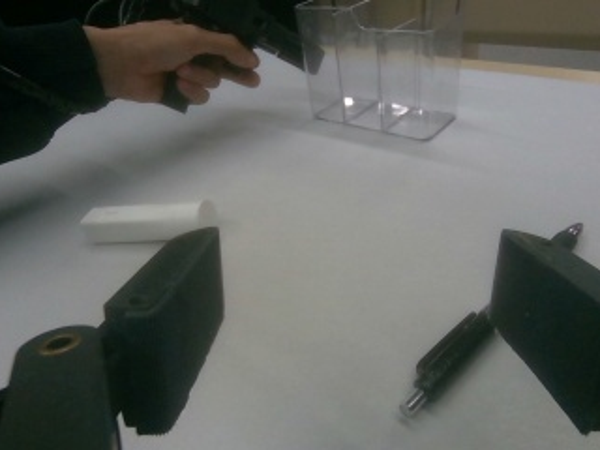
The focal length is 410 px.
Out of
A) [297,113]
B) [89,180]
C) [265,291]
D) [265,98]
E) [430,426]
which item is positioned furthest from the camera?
[265,98]

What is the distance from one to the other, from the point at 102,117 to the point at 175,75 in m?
0.169

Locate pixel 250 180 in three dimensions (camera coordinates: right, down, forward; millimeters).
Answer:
(-39, -35, 326)

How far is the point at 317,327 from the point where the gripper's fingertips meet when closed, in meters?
0.101

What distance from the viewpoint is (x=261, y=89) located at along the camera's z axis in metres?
0.494

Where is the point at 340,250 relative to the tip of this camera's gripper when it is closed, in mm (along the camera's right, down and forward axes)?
(10, 7, 134)

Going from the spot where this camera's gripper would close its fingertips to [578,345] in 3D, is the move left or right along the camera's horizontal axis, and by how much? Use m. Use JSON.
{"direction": "right", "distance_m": 0.036}

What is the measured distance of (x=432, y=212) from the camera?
0.259 m

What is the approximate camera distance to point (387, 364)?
181 mm

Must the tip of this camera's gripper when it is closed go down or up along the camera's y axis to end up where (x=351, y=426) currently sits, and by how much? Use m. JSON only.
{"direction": "down", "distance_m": 0.072}

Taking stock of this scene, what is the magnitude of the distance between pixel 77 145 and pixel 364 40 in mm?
317

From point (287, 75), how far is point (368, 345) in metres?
0.410

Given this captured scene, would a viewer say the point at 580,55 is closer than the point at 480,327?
No

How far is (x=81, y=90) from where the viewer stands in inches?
13.17

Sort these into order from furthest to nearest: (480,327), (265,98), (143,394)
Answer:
(265,98) > (480,327) > (143,394)

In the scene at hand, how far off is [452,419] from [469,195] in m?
0.156

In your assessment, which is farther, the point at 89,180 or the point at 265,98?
the point at 265,98

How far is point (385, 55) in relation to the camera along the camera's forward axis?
309 millimetres

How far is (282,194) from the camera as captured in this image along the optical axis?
0.304 m

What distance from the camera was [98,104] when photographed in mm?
350

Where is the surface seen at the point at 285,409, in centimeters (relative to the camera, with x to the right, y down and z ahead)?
(-0.6, 7.8, 17.3)

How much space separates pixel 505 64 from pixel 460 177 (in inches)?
11.85

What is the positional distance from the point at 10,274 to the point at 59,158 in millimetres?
179

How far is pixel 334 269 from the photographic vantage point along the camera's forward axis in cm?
23.4

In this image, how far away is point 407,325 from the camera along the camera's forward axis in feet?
0.639

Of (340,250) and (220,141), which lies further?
(220,141)

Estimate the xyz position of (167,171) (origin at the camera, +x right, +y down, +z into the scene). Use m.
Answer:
(-0.115, -0.047, 0.361)
